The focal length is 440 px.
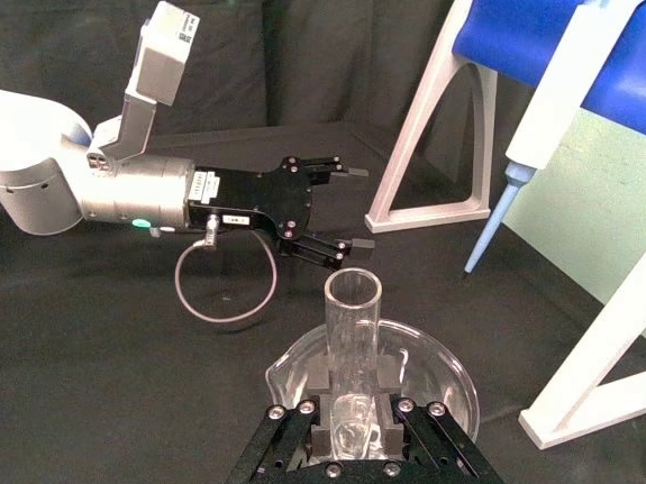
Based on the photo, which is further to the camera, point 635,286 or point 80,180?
point 80,180

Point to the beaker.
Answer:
(444, 368)

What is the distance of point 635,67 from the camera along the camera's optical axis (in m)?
0.27

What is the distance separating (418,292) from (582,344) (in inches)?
7.11

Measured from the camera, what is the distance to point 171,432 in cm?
30.7

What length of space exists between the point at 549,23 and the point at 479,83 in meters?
0.13

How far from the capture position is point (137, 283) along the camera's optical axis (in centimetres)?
42.6

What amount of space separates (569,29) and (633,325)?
18.3 cm

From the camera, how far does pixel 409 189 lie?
2.019 ft

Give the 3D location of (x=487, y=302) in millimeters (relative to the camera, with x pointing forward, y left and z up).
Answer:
(442, -163, -60)

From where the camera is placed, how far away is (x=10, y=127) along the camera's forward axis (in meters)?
0.31

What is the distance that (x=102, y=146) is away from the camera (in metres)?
0.29

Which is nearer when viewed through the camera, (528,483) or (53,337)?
(528,483)

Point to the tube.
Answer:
[352, 322]

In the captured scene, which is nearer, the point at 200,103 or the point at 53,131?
the point at 53,131

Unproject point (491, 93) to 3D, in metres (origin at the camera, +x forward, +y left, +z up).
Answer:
(0.467, -0.179, 0.158)

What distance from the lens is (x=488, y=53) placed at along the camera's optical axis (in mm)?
382

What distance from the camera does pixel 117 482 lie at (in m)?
0.28

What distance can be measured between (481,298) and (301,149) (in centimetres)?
38.4
